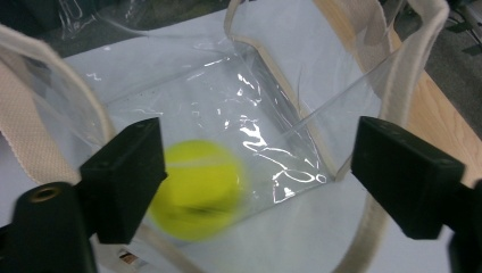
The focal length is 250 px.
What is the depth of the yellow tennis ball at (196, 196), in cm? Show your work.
True span ≈ 11.1 cm
Edge pixels: (185, 239), (212, 142)
Span in the image = sqrt((212 - 185)^2 + (239 - 142)^2) = 101 px
Depth = focal length * true span / span in the image = 250 * 11.1 / 101 = 27.5 cm
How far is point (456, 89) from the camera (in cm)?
111.1
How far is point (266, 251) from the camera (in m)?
0.258
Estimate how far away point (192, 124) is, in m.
0.308
